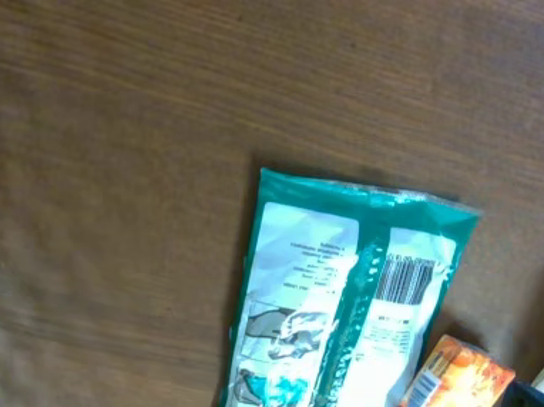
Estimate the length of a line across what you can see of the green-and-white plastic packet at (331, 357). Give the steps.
True size ≈ 12.7 cm
Edges: (230, 336), (412, 374)
Apparent size = √((412 − 230)² + (374 − 336)²) = 186 px
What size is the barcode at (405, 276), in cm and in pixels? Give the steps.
True size ≈ 3.1 cm
Edges: (399, 303), (411, 256)
Apparent size = √((411 − 399)² + (303 − 256)²) = 49 px
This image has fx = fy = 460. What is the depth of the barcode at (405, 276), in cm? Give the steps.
Depth = focal length × true size ÷ apparent size = 460 × 3.1 ÷ 49 = 29.1 cm
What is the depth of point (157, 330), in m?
0.309
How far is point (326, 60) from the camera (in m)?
0.271
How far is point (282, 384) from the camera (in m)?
0.304
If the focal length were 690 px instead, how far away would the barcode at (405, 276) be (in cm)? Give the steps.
Depth = focal length × true size ÷ apparent size = 690 × 3.1 ÷ 49 = 43.7 cm
